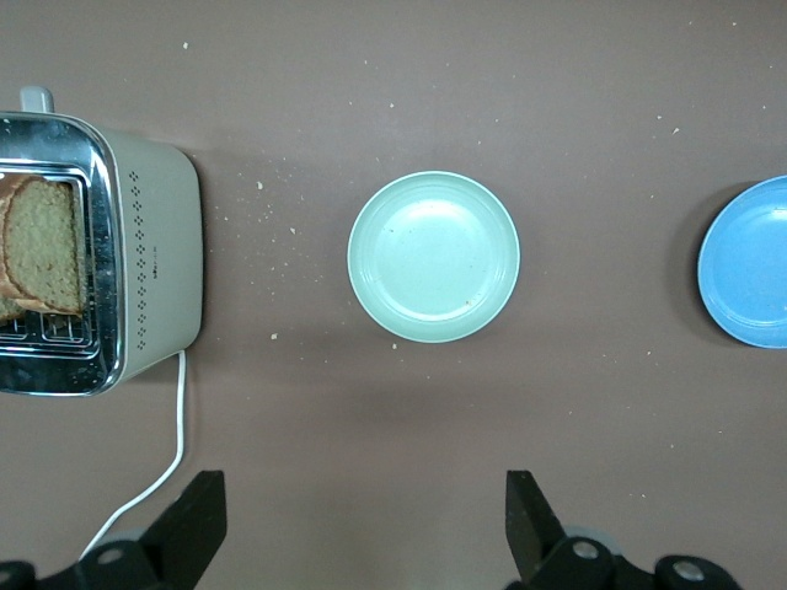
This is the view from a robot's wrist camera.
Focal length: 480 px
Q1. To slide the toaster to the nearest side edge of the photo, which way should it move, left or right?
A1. Left.

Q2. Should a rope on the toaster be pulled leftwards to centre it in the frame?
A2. No.

